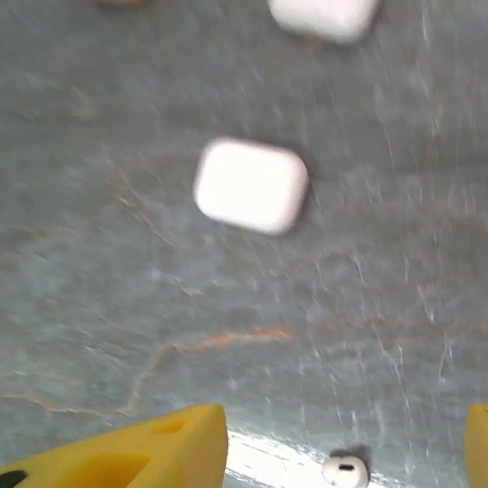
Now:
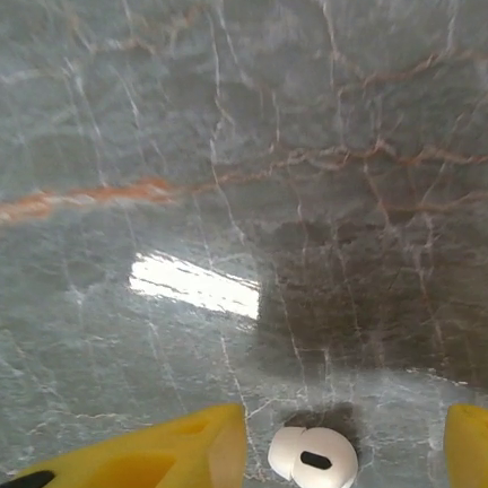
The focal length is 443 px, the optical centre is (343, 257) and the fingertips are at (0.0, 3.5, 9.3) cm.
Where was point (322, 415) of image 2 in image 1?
[350, 451]
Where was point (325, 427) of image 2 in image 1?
[352, 455]
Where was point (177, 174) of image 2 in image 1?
[292, 326]
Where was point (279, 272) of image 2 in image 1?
[333, 372]
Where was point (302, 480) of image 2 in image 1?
[338, 479]
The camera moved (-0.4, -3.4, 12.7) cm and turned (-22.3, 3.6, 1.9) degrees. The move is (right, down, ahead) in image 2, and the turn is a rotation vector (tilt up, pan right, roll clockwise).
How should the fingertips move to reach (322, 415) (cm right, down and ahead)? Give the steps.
Match in image 1: (350, 451)
Lens distortion: small
With the camera's turn undone = (350, 451) rotated by (22.3, -3.6, -1.9) degrees = (326, 268)
Shift in y = 268 - 415 = -147 px
Pixels from centre = 268 - 257 = 11 px
Depth = (focal length × move down - pixels from centre × move ahead) / shift = (443 × (-3.4) - 11 × 12.7) / (-147) = (-1506.2 - 139.7) / (-147) = -1645.9 / (-147) = 11.2 cm
Right of the camera = (x - centre x) × depth / focal length = (322 - 343) × 11.2 / 443 = -0.5 cm
Down from the camera = (y - centre y) × depth / focal length = (415 - 257) × 11.2 / 443 = 4.0 cm
Offset = (right, down, depth) - fingertips = (-0.5, 4.0, 11.2) - (0.0, 3.5, 9.3) = (-0.5, 0.5, 1.9) cm
Would the fingertips close on that exact spot? maybe
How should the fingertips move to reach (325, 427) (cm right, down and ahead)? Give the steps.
Match in image 1: (352, 455)
Lens distortion: small
With the camera's turn undone = (352, 455) rotated by (22.3, -3.6, -1.9) degrees = (328, 271)
Shift in y = 271 - 427 = -156 px
Pixels from centre = 271 - 257 = 14 px
Depth = (focal length × move down - pixels from centre × move ahead) / shift = (443 × (-3.4) - 14 × 12.7) / (-156) = (-1506.2 - 177.8) / (-156) = -1684 / (-156) = 10.8 cm
Right of the camera = (x - centre x) × depth / focal length = (325 - 343) × 10.8 / 443 = -0.4 cm
Down from the camera = (y - centre y) × depth / focal length = (427 - 257) × 10.8 / 443 = 4.1 cm
Offset = (right, down, depth) - fingertips = (-0.4, 4.1, 10.8) - (0.0, 3.5, 9.3) = (-0.4, 0.6, 1.5) cm
Would the fingertips close on that exact spot? maybe
